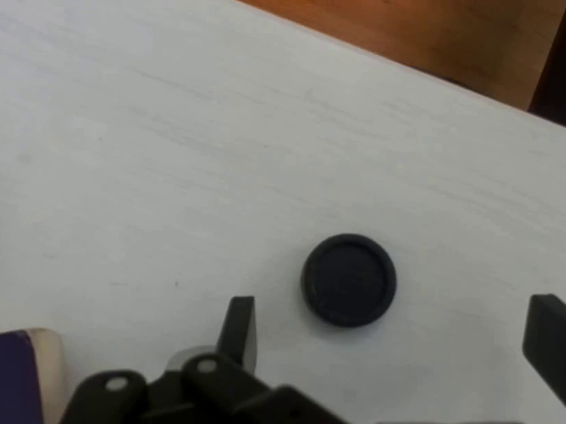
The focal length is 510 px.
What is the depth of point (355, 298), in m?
0.17
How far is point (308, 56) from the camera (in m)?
0.18
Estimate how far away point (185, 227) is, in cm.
17.0
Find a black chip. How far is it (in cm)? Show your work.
Pixel: (349, 280)
Edges: (300, 280), (396, 280)
Size in the image = 396 - 300 = 96 px
Physical size: about 3.2 cm
Depth = focal length * physical size / size in the image = 510 * 3.2 / 96 = 17.0 cm
